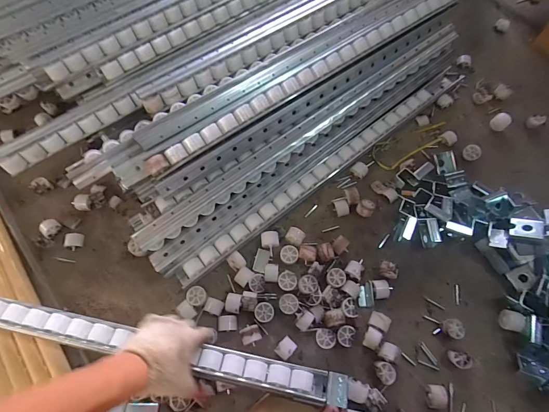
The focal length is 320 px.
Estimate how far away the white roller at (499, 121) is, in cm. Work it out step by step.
Endpoints: (491, 130), (508, 114)
Physical size ~ 5.4 cm
Size in pixels = sqrt((508 - 491)**2 + (130 - 114)**2) = 23 px
Distance from the camera = focal length * physical size / size in pixels = 320 * 5.4 / 23 = 75.1 cm
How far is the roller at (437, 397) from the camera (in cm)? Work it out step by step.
Endpoints: (437, 384), (437, 410)
Physical size ~ 4.2 cm
Size in pixels = 410 - 384 = 26 px
Distance from the camera = focal length * physical size / size in pixels = 320 * 4.2 / 26 = 51.7 cm
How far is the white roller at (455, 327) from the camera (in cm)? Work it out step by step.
Endpoints: (442, 329), (465, 329)
Physical size ~ 4.0 cm
Size in pixels = 465 - 442 = 23 px
Distance from the camera = focal length * physical size / size in pixels = 320 * 4.0 / 23 = 55.7 cm
